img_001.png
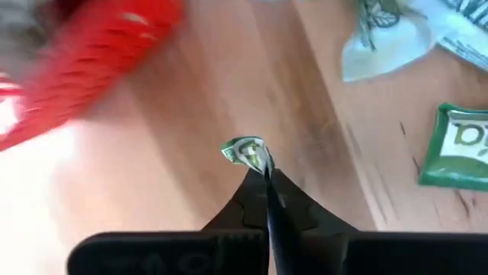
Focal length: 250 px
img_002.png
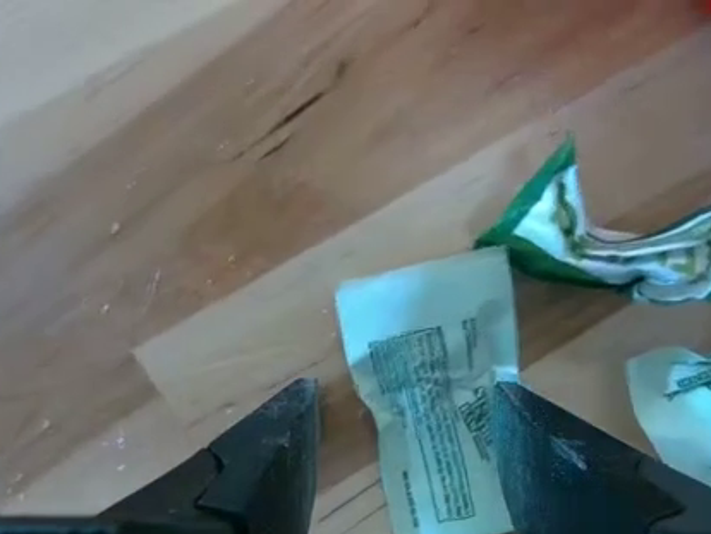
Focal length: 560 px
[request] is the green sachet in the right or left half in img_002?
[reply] Right.
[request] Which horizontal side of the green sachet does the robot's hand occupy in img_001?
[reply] Left.
